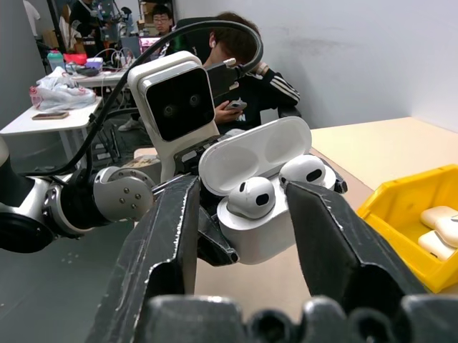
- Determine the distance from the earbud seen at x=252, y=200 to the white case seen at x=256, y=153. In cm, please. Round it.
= 2
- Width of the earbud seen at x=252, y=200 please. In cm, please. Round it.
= 2
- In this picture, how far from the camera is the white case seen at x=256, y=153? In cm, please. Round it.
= 12
